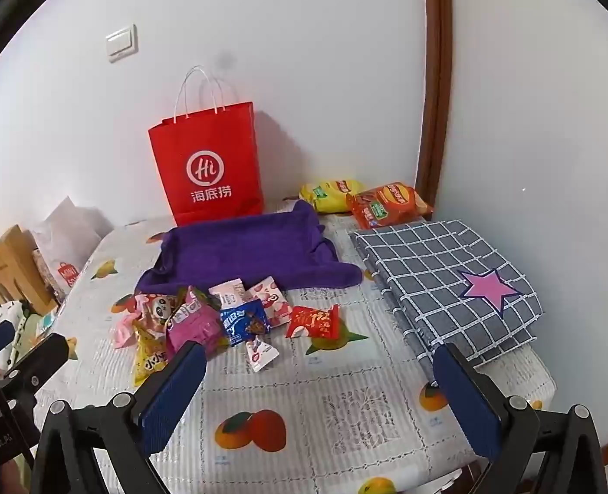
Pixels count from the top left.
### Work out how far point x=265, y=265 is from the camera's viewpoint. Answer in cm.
48.4 centimetres

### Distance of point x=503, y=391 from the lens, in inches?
9.3 inches

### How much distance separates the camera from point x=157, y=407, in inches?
2.6 inches

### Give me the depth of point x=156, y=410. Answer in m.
0.064 metres

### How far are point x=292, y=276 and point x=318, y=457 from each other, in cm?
27.1 centimetres

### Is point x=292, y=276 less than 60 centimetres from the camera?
Yes

